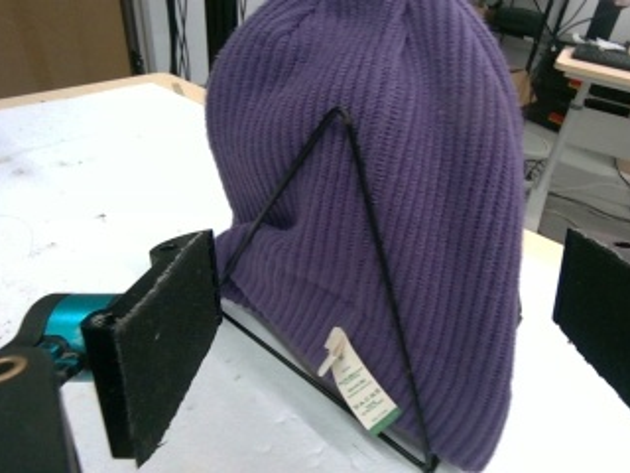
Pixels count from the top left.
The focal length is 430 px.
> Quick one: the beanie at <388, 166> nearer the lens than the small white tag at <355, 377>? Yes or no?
Yes.
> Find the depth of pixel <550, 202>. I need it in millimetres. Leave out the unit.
1798
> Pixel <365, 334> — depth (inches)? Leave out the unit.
8.8
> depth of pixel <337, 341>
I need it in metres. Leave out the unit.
0.235
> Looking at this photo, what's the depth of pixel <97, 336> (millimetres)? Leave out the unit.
64
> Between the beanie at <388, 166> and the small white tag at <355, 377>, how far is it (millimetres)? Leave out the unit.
114
